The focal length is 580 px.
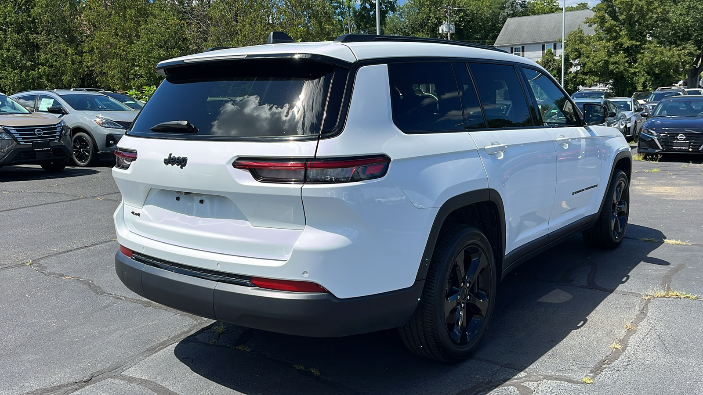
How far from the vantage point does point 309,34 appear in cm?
2420

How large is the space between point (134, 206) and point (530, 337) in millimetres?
2683

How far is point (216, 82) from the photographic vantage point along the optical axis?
3236mm

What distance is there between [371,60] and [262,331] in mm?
2068

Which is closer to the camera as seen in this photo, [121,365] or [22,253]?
[121,365]

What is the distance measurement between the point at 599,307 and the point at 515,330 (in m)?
0.87

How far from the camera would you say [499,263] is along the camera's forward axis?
394cm

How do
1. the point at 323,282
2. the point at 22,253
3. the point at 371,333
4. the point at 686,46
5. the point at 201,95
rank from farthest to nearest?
the point at 686,46 > the point at 22,253 > the point at 371,333 > the point at 201,95 > the point at 323,282

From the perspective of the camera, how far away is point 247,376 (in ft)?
11.2

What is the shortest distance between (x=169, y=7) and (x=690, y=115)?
2205 centimetres

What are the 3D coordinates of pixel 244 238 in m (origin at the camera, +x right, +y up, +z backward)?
(-0.53, -0.20, -2.91)

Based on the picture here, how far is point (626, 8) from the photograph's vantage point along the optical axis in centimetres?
4153

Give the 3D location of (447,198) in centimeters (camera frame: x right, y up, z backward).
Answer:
(53, 0, -323)

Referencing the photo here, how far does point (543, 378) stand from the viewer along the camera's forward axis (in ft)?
11.0

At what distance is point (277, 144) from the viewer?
278 cm

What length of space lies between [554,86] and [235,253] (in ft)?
11.2

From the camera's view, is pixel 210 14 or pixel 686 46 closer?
pixel 210 14

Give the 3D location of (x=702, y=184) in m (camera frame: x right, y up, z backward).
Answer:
(6.24, 0.23, -10.41)

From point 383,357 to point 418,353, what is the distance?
12.0 inches

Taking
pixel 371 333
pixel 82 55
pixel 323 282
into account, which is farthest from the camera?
pixel 82 55

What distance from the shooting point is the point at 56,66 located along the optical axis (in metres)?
29.4

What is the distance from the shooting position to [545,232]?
14.8 feet

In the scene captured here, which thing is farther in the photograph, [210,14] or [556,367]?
[210,14]
